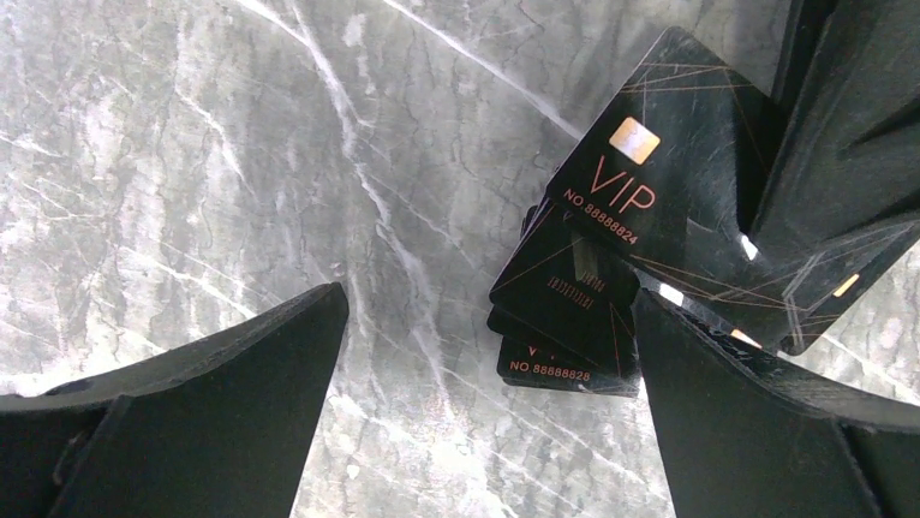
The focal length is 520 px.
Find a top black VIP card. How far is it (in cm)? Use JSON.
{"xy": [563, 289], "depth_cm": 15.2}
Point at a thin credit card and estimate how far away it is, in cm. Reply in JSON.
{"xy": [529, 368], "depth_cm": 15.8}
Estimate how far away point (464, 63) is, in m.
0.14
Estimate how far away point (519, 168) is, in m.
0.15
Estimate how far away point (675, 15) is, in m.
0.14
